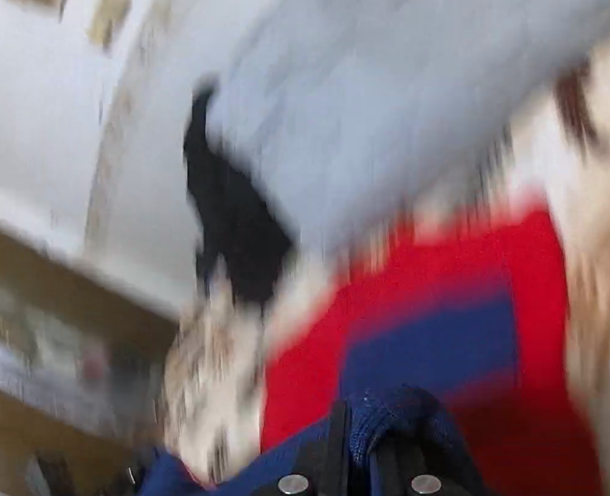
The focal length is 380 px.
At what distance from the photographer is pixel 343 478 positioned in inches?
2.97

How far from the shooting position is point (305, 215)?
0.477 meters

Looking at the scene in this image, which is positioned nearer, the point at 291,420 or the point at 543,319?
the point at 543,319

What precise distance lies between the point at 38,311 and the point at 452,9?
155.8cm

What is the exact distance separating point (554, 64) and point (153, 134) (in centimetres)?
98.9

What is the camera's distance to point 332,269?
51.3 cm

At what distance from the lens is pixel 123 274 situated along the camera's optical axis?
4.840 ft

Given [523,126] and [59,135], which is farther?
[59,135]

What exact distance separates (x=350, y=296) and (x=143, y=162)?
0.916 metres

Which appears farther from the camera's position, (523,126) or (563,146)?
(523,126)

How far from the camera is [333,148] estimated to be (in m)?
0.430

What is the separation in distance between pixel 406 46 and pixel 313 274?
1.151ft

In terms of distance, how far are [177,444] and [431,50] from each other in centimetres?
88.7

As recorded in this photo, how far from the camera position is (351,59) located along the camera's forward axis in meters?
0.393

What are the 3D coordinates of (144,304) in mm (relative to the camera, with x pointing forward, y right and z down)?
(1485, -692, 217)

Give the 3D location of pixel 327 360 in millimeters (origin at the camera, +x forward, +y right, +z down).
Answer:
(395, 24, 123)

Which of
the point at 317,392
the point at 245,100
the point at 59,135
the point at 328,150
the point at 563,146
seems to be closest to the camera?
the point at 563,146

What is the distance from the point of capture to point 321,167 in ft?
1.459

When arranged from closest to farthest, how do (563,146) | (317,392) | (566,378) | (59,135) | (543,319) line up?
(566,378)
(543,319)
(563,146)
(317,392)
(59,135)

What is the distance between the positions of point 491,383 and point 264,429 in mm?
309

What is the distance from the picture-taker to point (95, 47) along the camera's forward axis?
78.0 cm

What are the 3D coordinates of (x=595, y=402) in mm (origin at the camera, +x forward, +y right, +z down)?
(152, 166, 83)

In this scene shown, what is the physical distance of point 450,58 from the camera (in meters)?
0.322
